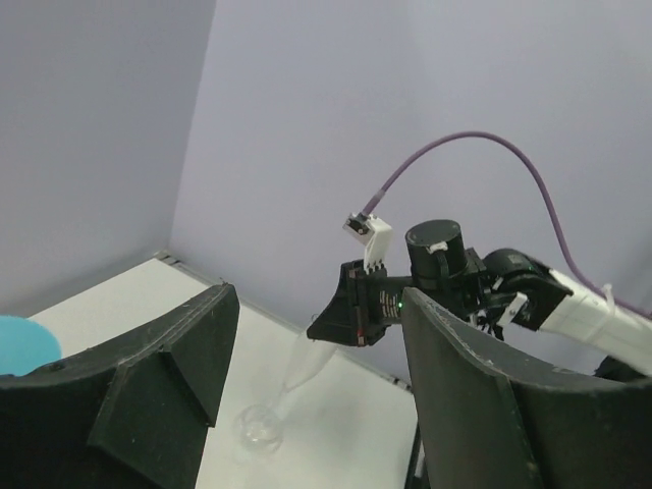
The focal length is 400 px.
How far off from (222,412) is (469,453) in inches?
25.91

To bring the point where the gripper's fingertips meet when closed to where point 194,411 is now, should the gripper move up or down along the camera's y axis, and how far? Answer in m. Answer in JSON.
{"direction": "down", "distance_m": 0.026}

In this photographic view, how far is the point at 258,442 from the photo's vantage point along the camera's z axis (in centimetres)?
62.8

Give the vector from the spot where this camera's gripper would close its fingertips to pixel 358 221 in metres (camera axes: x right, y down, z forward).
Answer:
(0.037, -0.047, 0.315)

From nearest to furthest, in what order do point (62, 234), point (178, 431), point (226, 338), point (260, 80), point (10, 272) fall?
point (178, 431) → point (226, 338) → point (10, 272) → point (62, 234) → point (260, 80)

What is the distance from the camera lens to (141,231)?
0.917m

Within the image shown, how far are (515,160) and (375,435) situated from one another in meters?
0.573

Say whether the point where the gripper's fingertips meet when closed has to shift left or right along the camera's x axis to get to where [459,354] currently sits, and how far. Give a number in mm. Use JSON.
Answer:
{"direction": "right", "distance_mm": 32}

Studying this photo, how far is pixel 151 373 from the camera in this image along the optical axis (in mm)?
80

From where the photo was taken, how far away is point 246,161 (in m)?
0.895

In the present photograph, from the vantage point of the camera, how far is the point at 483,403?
6.6 centimetres

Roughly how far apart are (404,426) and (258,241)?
51.1 centimetres

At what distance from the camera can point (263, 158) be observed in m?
0.880

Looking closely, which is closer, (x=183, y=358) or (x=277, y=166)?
(x=183, y=358)

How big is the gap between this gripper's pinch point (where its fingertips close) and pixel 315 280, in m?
0.788

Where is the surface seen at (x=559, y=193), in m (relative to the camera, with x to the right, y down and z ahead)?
(0.435, -0.105, 0.750)

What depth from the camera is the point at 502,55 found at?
707 millimetres

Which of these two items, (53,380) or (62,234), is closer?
(53,380)

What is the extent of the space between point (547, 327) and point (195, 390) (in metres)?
0.410

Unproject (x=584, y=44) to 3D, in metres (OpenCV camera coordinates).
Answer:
(0.433, -0.348, 0.673)

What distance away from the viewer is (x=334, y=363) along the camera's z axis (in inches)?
33.32

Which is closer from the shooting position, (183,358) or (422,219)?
(183,358)

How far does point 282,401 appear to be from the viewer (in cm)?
71.1

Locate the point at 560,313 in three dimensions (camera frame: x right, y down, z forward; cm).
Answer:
(23.8, 6.7, 40.9)

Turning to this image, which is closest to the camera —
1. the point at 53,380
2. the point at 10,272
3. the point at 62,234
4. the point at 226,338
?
the point at 53,380

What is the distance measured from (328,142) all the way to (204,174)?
31.8cm

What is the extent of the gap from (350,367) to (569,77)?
68.9cm
